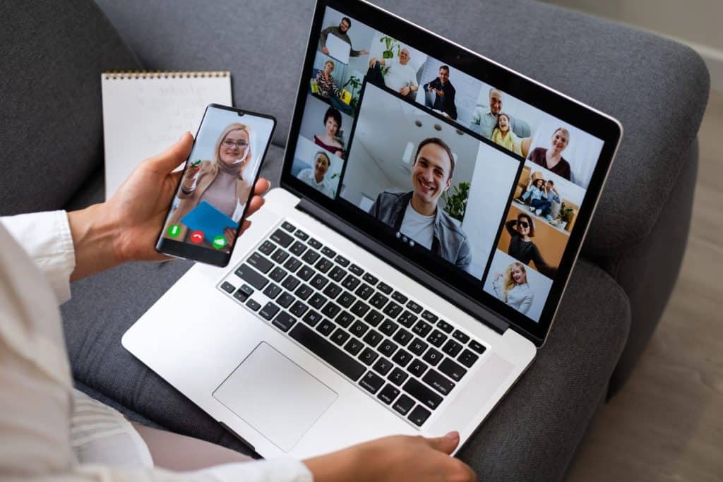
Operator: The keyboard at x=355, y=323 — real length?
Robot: 25.4 cm or so.
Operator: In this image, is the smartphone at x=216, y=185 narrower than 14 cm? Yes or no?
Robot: Yes.
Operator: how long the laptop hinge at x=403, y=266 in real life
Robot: Around 26.2 cm, longest side.
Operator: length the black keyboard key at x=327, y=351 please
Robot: 8.6 cm end to end.
